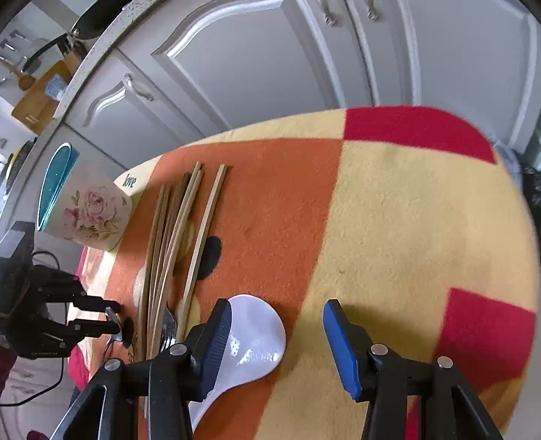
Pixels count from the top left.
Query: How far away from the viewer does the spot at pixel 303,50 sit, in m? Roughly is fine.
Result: 0.33 meters
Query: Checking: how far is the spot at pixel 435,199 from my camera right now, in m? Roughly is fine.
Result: 0.12 meters
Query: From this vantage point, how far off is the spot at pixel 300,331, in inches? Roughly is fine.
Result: 5 inches
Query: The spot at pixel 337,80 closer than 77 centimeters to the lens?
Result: yep
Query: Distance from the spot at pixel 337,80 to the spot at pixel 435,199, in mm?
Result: 369 millimeters
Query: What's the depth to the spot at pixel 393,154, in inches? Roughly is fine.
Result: 6 inches
